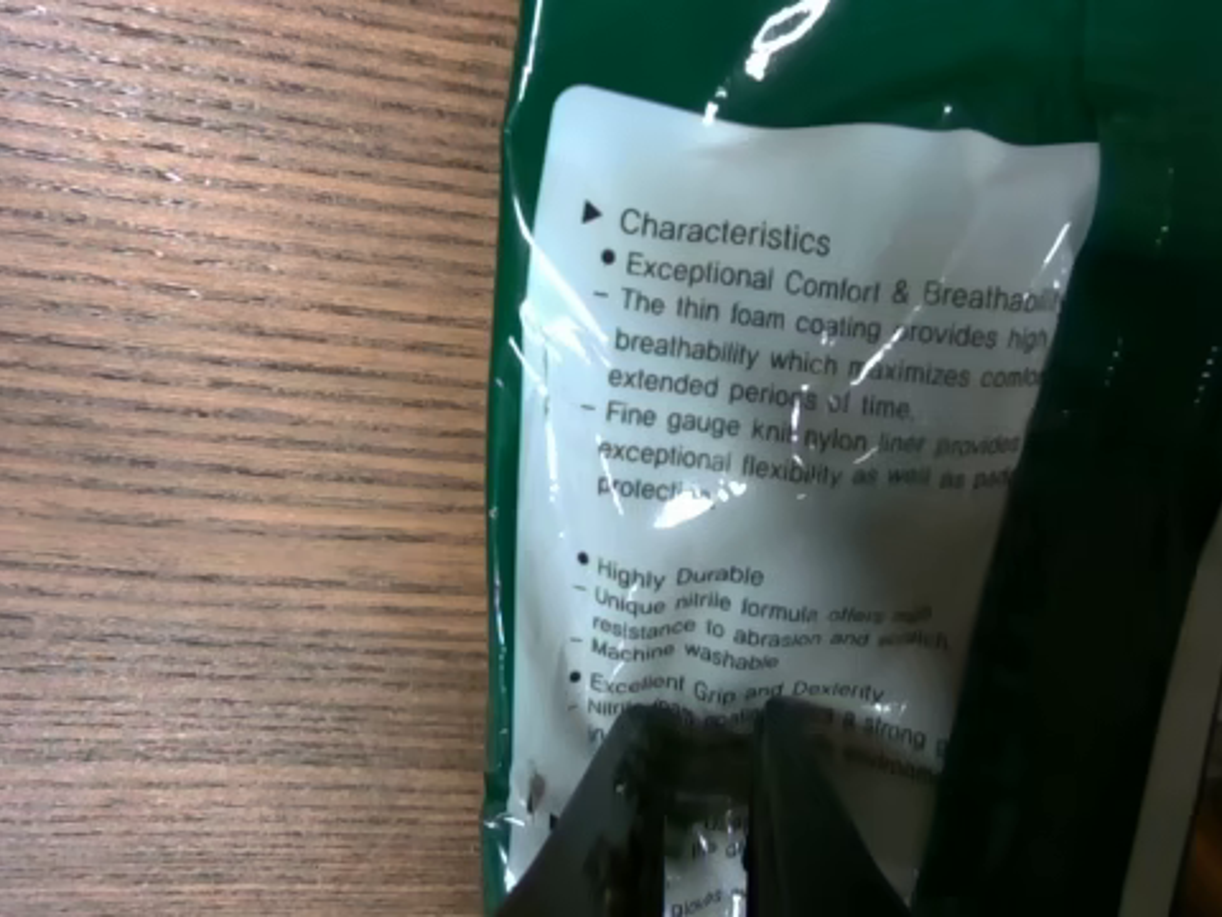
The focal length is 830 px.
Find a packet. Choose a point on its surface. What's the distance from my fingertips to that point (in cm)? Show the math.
Where the fingertips would meet: at (704, 752), depth ≈ 9.5 cm
Packet: at (800, 169), depth ≈ 7.2 cm
Ahead = object depth − fingertip depth = 7.2 − 9.5 = -2.3 cm
Right of the fingertips ≈ 0.9 cm
Down from the fingertips ≈ -5.9 cm
Distance = √(ahead² + right² + down²) = √((-2.3)² + 0.9² + (-5.9)²) = 6.4 cm
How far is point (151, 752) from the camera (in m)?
0.09
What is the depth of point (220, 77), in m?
0.08
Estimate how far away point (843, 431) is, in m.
0.08
